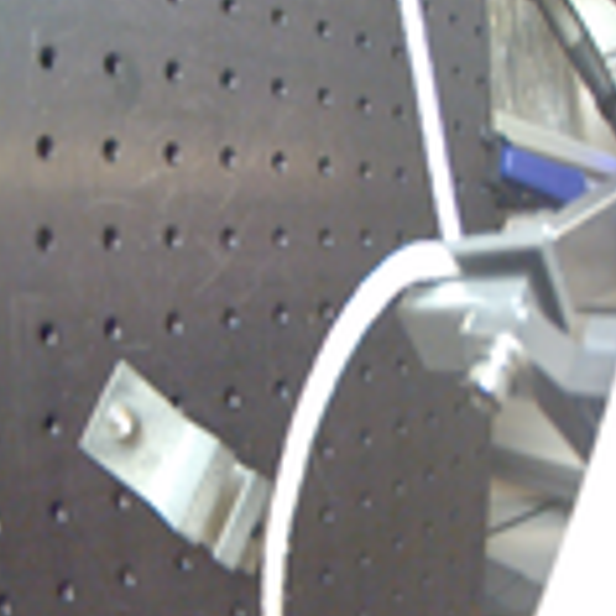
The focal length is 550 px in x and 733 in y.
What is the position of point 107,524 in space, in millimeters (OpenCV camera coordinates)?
(-76, 61, 191)

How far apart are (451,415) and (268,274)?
0.137 metres

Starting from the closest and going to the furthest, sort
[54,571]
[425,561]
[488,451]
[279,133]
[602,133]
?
[54,571], [279,133], [425,561], [488,451], [602,133]

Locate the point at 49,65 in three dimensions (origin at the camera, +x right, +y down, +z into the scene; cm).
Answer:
(-9.8, -6.9, 18.5)

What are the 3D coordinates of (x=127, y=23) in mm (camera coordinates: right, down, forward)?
(-68, -80, 188)

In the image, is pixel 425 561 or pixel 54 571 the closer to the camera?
pixel 54 571

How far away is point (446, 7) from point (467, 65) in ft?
0.096

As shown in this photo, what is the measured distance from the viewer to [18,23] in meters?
0.164

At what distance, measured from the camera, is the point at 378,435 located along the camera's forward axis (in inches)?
10.71

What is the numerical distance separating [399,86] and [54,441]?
20.5 cm

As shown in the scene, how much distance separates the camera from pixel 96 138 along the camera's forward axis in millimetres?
184

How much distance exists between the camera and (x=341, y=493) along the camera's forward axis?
0.259 meters

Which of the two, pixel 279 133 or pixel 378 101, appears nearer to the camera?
pixel 279 133

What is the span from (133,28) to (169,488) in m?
0.131

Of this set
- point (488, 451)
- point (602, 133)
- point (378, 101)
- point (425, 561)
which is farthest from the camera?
point (602, 133)

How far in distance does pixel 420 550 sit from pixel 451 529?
0.091 feet

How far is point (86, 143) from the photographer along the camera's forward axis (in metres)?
0.182

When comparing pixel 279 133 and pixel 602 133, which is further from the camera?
pixel 602 133

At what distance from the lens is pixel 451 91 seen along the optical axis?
297 mm

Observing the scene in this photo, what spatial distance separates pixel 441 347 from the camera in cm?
12.5

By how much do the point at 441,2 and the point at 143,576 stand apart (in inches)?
10.62

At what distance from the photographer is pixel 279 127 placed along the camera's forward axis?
230 millimetres

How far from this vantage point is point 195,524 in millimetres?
184
